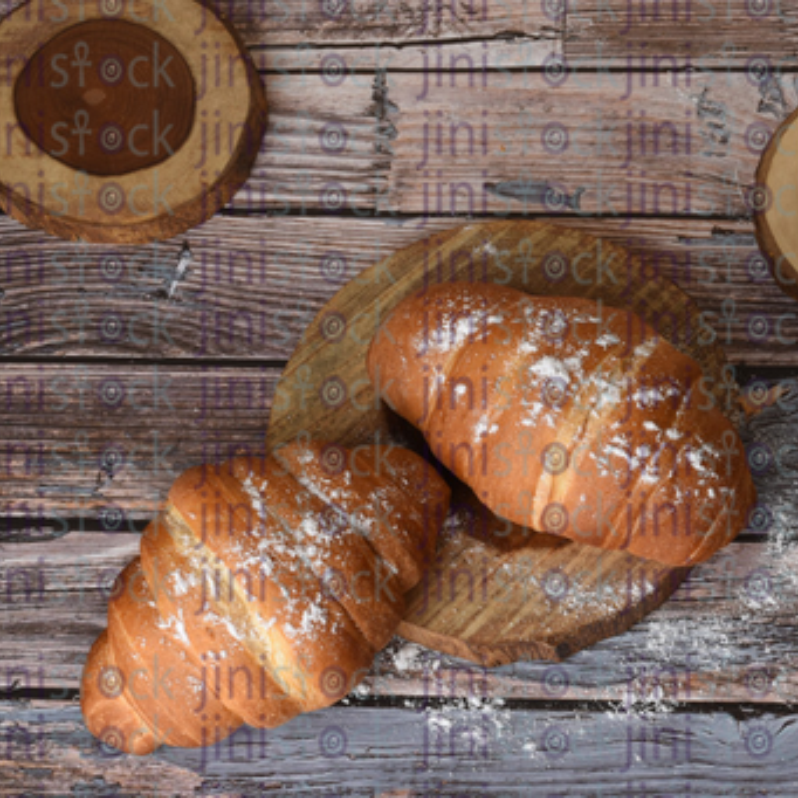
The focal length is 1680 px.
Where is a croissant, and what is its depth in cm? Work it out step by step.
Pixel: (567, 420)
Endpoints: (384, 321), (745, 513)
Span in pixels = sqrt((745 - 384)^2 + (513 - 321)^2) = 409 px
Actual span ≈ 15.1 cm
Distance from the camera = focal length * actual span / span in pixels = 1680 * 15.1 / 409 = 62.0 cm
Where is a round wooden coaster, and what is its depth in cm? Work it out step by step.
Pixel: (478, 546)
Endpoints: (445, 232), (539, 658)
Span in pixels = sqrt((539 - 445)^2 + (658 - 232)^2) = 436 px
Actual span ≈ 17.2 cm
Distance from the camera = focal length * actual span / span in pixels = 1680 * 17.2 / 436 = 66.3 cm
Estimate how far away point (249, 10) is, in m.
0.719
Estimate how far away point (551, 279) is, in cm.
67.0
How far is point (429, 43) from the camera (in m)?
0.716
